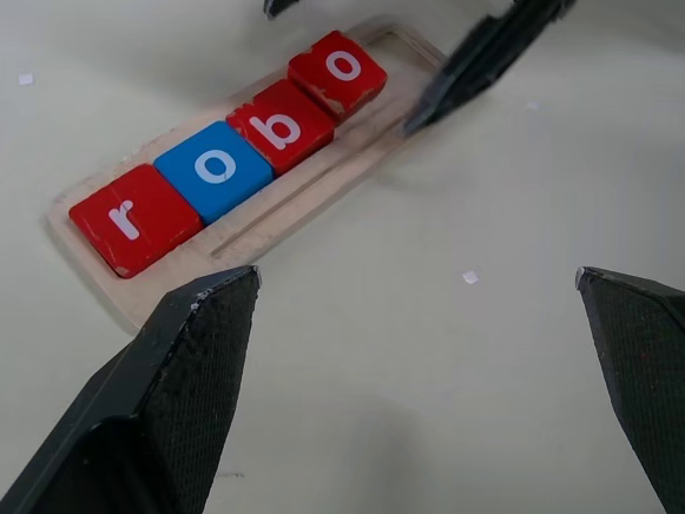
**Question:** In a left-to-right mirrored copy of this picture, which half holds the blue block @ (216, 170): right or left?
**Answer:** right

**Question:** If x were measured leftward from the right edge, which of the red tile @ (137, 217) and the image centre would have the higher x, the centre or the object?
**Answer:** the object

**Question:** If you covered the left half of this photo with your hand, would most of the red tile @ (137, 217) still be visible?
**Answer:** no

